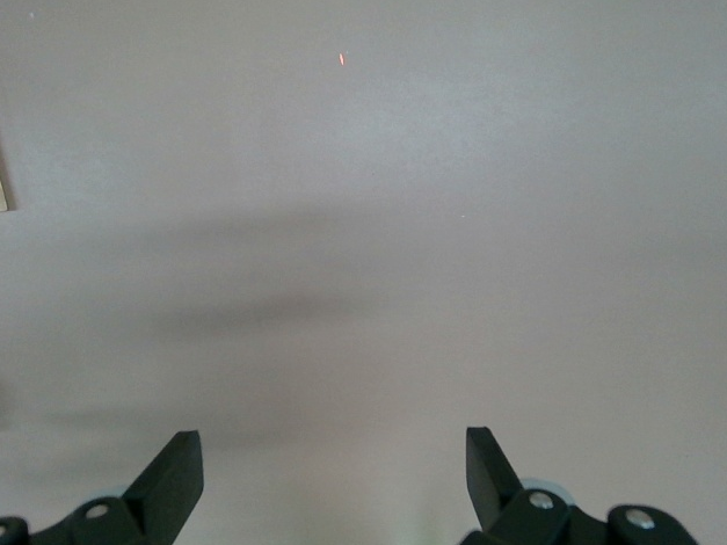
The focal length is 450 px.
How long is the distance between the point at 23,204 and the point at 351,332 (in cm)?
42.8

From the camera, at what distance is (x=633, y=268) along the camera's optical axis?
56.6cm

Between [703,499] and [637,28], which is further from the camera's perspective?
[703,499]

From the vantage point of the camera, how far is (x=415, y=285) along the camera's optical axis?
568 millimetres

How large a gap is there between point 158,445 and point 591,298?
0.612 m

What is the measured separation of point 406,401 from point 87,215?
1.531ft

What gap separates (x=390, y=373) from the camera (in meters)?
0.594

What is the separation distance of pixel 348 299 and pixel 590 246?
31.2 centimetres

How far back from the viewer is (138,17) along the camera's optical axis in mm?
496

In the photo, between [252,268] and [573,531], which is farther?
[252,268]

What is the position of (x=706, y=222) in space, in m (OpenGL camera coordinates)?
(0.429, 0.063, -0.554)

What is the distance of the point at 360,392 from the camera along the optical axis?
0.599 m

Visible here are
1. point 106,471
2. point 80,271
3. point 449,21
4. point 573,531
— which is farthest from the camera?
point 106,471

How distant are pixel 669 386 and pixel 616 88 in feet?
1.308

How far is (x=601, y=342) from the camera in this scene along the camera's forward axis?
0.588m

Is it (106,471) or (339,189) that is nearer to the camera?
(339,189)

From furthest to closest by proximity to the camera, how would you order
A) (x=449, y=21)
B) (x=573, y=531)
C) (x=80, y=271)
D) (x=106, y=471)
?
(x=106, y=471) → (x=80, y=271) → (x=449, y=21) → (x=573, y=531)

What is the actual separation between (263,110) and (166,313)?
0.281 meters

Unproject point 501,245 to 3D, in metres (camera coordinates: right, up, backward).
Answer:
(0.172, 0.034, -0.558)

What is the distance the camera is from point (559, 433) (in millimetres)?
616

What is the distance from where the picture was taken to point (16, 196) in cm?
53.6

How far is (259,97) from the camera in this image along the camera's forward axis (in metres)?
0.516

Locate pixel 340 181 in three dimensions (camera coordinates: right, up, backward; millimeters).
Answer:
(-28, 109, -538)
